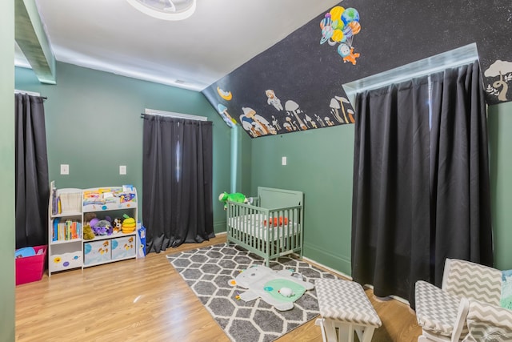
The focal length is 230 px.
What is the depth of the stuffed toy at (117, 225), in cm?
287.5
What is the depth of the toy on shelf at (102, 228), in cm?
278.1
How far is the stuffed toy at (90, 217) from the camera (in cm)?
285.4
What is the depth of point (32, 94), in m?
2.561
